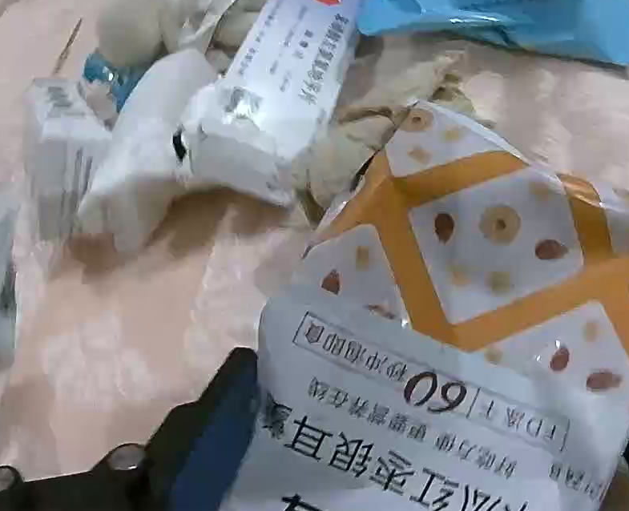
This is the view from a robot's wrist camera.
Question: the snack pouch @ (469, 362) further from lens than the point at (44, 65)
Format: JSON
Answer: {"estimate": false}

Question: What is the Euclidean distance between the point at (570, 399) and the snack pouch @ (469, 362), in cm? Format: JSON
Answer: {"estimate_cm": 2.0}

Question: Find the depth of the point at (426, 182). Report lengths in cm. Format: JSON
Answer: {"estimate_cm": 9.6}

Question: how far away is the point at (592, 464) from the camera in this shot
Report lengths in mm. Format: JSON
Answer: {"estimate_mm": 75}

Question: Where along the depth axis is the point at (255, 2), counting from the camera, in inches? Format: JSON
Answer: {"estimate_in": 9.4}

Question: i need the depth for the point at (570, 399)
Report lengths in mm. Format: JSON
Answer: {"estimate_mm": 79}

